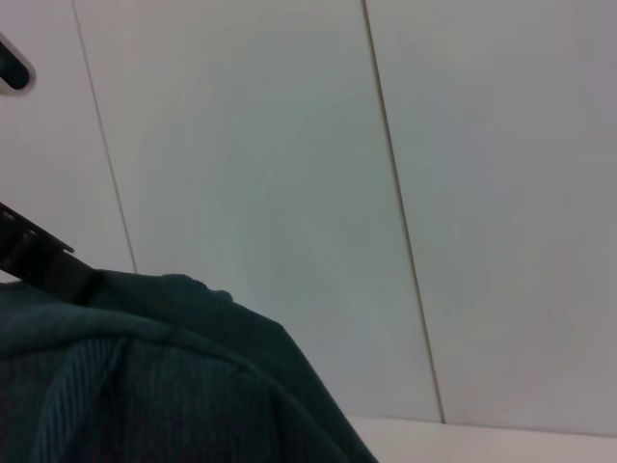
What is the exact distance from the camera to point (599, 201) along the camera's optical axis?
1.253ft

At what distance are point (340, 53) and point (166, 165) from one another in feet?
0.78

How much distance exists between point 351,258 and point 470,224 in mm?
112

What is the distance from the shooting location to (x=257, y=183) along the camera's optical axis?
543mm

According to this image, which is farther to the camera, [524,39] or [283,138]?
[283,138]

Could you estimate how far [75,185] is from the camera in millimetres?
709

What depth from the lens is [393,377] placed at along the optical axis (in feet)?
1.64

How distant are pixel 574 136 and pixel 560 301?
113mm

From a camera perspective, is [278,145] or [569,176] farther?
[278,145]

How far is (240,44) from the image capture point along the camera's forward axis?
523 mm

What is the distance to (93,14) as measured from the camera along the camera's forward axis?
2.072 feet

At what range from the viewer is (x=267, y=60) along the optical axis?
0.51 m

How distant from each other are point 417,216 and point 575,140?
12.5cm

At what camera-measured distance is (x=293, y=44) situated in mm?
494

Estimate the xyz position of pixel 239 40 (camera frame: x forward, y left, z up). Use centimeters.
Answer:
(52.3, 6.7, 17.2)

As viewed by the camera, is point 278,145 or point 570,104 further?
point 278,145

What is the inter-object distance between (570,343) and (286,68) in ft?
1.02

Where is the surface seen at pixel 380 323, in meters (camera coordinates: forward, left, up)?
(0.496, -0.056, -0.077)

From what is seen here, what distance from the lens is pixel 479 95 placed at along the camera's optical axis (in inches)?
16.28

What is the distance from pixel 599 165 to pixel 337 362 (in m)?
0.27

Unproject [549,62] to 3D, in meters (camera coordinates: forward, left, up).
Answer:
(0.383, -0.153, 0.111)
